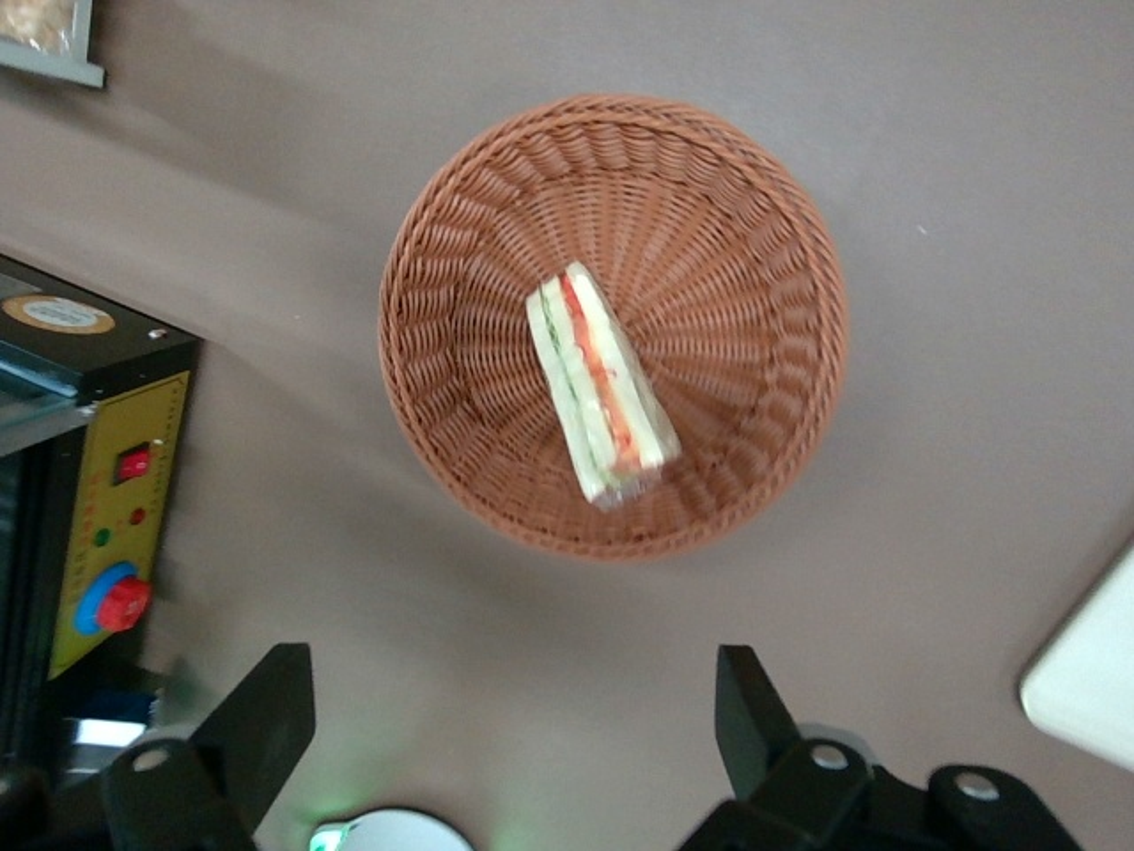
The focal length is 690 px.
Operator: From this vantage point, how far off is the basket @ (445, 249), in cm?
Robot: 45
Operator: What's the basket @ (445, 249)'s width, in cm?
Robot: 29
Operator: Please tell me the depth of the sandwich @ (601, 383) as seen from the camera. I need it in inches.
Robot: 16
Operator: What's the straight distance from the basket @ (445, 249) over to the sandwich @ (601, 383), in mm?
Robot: 144
